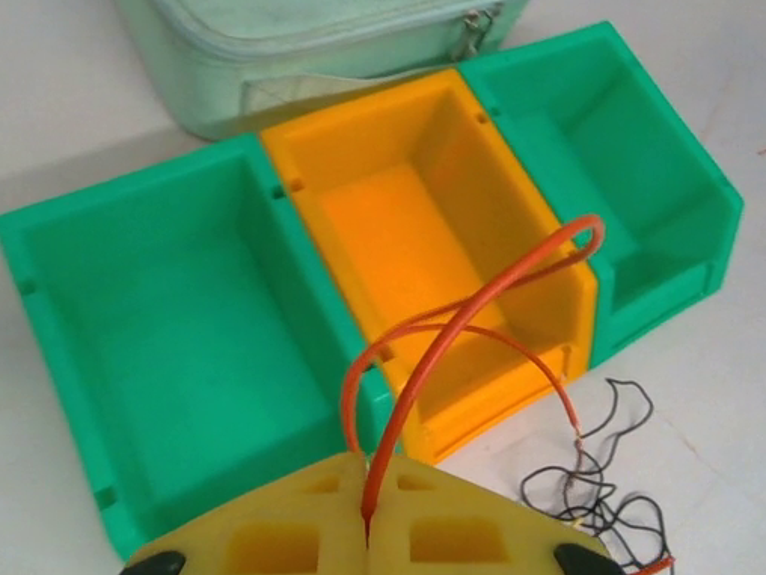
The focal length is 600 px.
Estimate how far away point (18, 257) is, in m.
0.240
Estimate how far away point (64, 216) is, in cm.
25.0
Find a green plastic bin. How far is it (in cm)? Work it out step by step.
Position in the image: (585, 118)
Edge pixels: (557, 36), (679, 311)
Size in the image = sqrt((679 - 557)**2 + (311 - 36)**2) = 301 px
Actual size ~ 18.1 cm
Distance from the camera = focal length * actual size / size in the image = 600 * 18.1 / 301 = 36.1 cm
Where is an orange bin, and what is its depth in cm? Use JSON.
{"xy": [416, 204], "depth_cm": 37.7}
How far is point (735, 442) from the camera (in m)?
0.370
